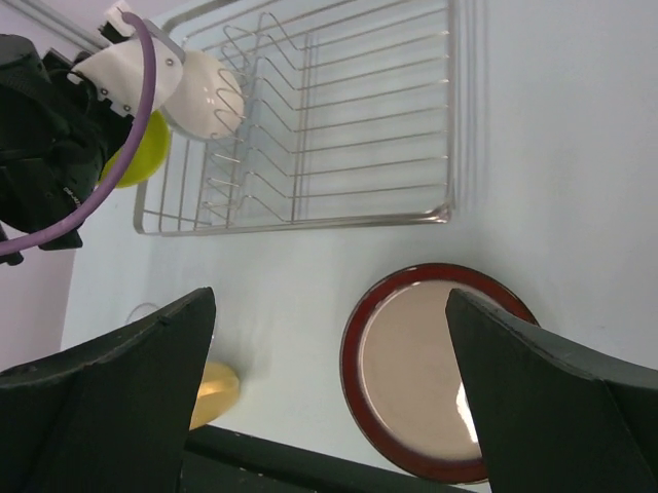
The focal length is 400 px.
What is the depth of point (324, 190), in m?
0.512
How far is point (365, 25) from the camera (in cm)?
52.9
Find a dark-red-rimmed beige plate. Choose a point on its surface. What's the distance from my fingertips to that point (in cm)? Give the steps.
Where the fingertips would meet: pixel (327, 288), depth: about 14.9 cm
Dark-red-rimmed beige plate: pixel (403, 387), depth: about 41.2 cm
Ahead = object depth - fingertip depth = 41.2 - 14.9 = 26.3 cm
Right of the fingertips: about 7.7 cm
Down from the fingertips: about 13.4 cm
Total distance = sqrt(ahead^2 + right^2 + down^2) = sqrt(26.3^2 + 7.7^2 + 13.4^2) = 30.5 cm
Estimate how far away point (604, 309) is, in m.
0.350
